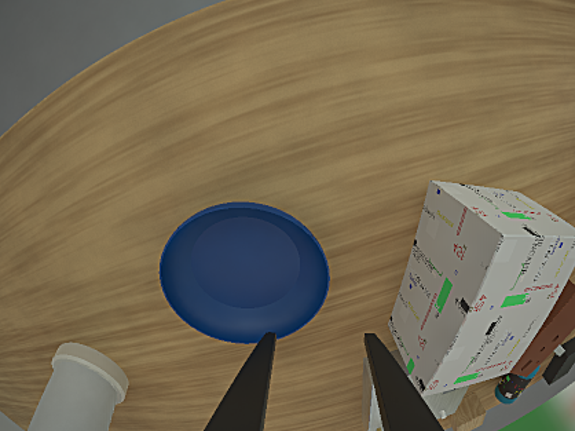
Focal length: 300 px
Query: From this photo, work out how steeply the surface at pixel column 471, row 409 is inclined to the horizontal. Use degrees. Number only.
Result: 89
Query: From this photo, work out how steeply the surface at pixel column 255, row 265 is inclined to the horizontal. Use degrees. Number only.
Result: 0
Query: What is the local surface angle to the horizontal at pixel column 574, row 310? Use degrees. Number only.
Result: 0
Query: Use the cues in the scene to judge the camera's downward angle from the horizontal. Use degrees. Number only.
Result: 65
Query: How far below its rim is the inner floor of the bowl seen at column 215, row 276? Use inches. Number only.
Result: 0.8
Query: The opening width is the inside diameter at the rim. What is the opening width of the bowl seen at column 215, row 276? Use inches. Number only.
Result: 4.1
